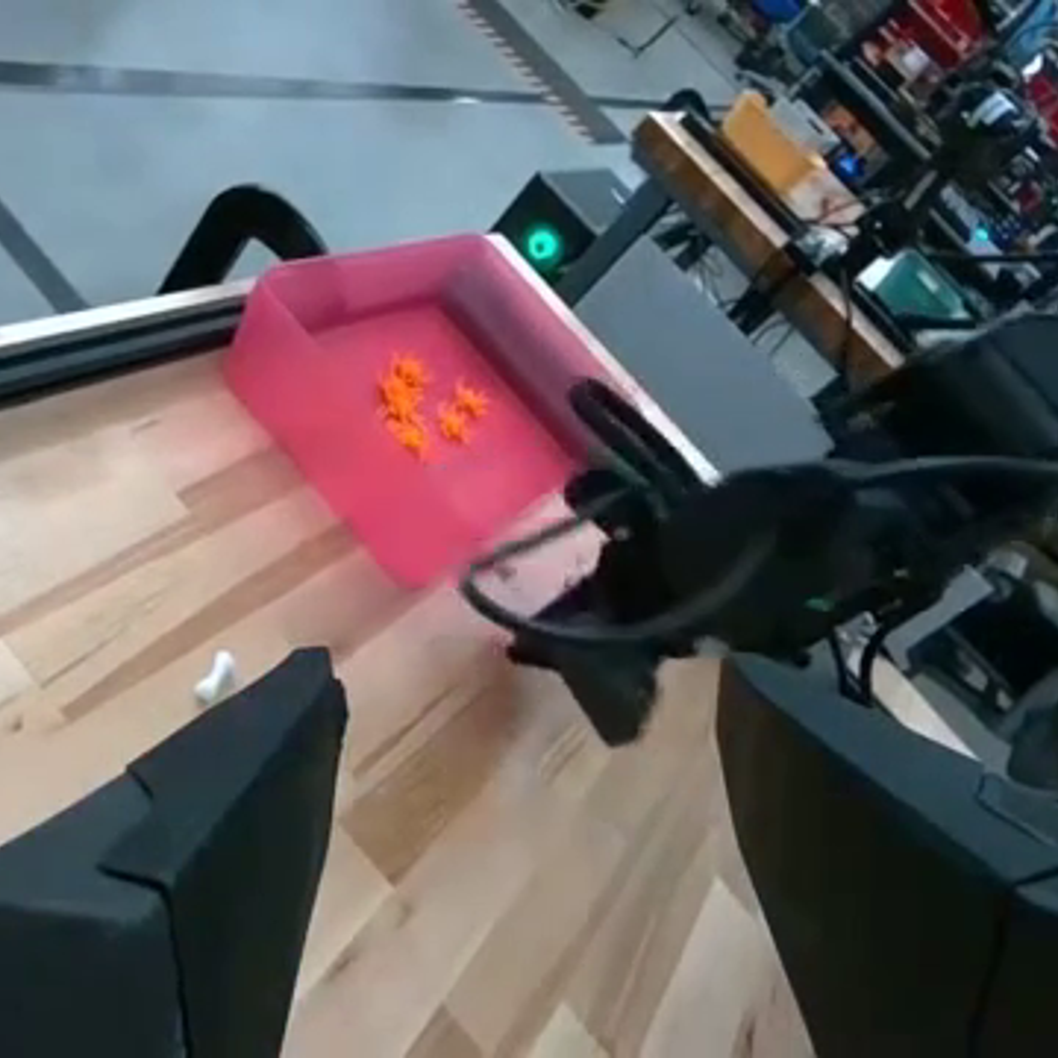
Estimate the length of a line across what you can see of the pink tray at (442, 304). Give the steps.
Real size ≈ 20.8 cm
Opposite edges: (321, 259), (529, 506)
Apparent size = √((529 − 321)² + (506 − 259)²) = 323 px
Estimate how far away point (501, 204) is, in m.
3.338
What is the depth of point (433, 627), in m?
0.516
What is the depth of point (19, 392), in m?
0.435
